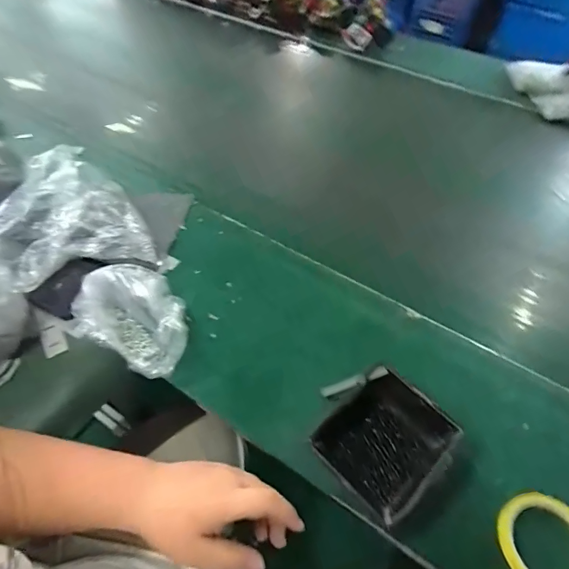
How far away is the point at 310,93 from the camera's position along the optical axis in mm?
1593

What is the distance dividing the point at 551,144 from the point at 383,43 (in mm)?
586

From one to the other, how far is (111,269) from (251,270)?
0.204 metres

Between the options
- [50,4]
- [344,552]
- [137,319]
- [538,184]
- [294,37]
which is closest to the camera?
[137,319]

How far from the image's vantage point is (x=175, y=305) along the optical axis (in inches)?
21.36

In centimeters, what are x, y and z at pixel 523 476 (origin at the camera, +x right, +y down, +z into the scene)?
(28.6, 23.0, 47.6)

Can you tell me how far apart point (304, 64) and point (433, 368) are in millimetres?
1253

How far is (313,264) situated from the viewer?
2.102ft

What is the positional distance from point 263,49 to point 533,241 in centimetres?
103.5

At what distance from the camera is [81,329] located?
54.5cm

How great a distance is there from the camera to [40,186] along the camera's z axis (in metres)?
0.566

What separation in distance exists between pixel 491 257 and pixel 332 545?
960 mm

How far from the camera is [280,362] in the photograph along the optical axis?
0.535 meters

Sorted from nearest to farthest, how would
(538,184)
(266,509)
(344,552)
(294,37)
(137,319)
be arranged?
1. (266,509)
2. (137,319)
3. (344,552)
4. (538,184)
5. (294,37)

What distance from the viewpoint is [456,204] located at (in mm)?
1238

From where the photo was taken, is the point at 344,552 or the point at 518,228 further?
the point at 518,228

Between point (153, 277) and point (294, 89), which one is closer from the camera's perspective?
point (153, 277)

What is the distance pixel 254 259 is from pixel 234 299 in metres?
0.083

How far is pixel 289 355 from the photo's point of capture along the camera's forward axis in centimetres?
54.2

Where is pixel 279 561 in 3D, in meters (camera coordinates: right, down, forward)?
(-0.008, 0.436, 0.626)

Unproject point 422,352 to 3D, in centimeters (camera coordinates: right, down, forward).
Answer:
(19.1, 9.4, 55.2)

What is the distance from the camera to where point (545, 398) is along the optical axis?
51.0cm

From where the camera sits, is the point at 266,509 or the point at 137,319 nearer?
the point at 266,509
